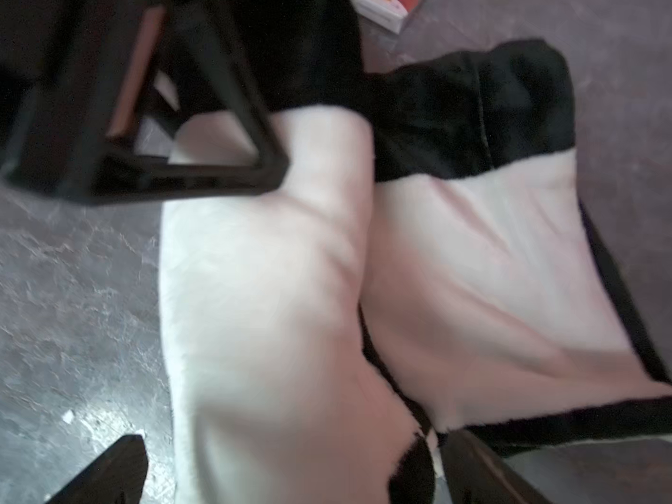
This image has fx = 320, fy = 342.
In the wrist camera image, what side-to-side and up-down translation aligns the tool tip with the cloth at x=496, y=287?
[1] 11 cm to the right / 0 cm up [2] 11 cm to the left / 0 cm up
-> [1]
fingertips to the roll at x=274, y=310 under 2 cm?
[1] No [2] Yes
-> [1]
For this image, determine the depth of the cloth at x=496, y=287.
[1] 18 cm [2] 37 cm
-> [1]
